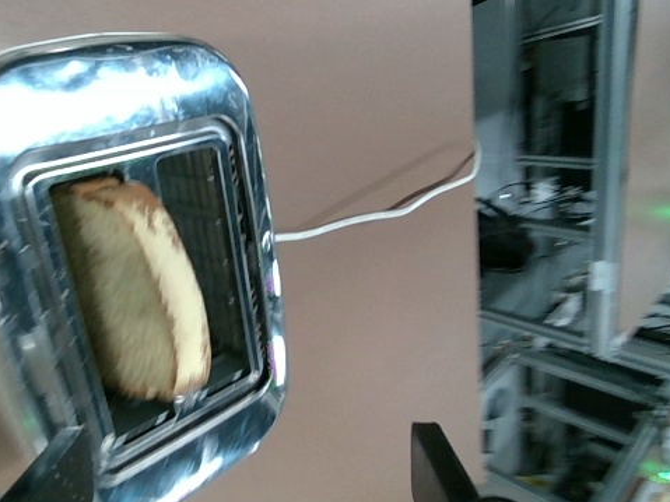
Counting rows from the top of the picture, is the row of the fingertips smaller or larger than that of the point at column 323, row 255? larger
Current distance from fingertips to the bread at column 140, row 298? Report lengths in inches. roughly 4 inches
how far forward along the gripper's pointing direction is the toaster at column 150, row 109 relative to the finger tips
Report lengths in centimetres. roughly 10 centimetres
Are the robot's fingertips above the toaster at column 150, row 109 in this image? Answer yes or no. no
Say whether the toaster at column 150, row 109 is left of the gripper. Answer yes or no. yes
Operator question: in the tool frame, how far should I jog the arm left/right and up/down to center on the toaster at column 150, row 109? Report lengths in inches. left: 2 inches; up: 4 inches
